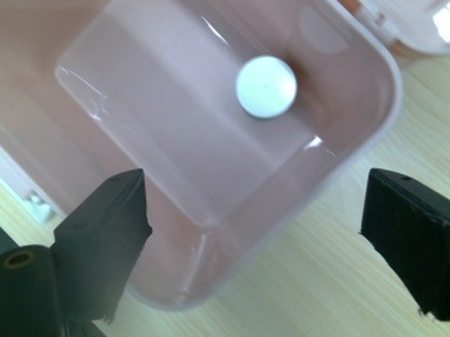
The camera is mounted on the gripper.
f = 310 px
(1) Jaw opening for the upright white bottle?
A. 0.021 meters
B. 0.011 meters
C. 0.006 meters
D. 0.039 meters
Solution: D
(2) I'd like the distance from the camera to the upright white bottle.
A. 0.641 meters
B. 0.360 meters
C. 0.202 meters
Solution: C
